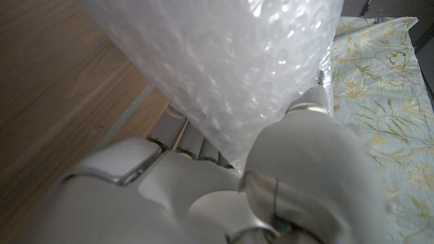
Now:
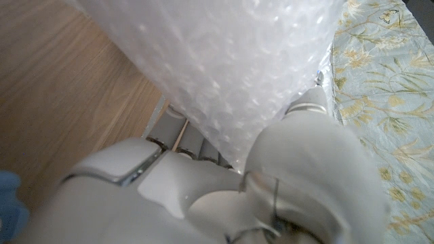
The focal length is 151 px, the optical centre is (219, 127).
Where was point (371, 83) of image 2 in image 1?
[361, 117]
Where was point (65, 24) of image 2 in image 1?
out of view
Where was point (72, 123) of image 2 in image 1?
[53, 81]
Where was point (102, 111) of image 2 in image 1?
[87, 76]
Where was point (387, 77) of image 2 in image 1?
[377, 116]
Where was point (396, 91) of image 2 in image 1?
[381, 131]
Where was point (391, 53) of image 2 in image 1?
[387, 93]
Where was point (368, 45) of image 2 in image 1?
[368, 80]
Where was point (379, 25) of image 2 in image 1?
[384, 63]
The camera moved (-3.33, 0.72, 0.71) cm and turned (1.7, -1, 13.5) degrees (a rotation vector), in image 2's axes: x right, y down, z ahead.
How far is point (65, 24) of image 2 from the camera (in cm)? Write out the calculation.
Same point in image 1: out of view, so can't triangulate
Depth by eye ~ 20.6 cm
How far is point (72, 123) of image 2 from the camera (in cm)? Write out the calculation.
Same point in image 1: (53, 81)
Lens distortion: small
Corrected for the turn = (53, 81) rotated by (-1.7, 1, -13.5) degrees = (54, 125)
Disparity in x = 54 - 72 = -18 px
Pixels from centre = 54 - 219 = -165 px
Depth = (focal length * move right - pixels from centre * move ahead) / disparity = (151 * (-3.33) - (-165) * 0.71) / (-18) = (-502.83 - (-117.15)) / (-18) = -385.68 / (-18) = 21.4 cm
